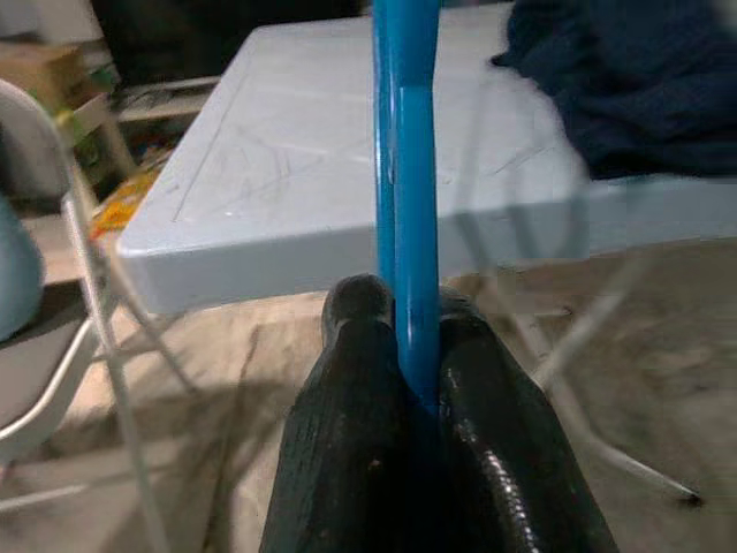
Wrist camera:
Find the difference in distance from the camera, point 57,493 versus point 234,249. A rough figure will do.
Approximately 61 cm
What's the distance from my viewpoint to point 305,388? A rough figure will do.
Approximately 7 cm
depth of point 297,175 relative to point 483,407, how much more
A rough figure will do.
Approximately 25 cm
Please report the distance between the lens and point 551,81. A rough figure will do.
Approximately 35 cm
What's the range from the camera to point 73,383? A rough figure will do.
Approximately 64 cm
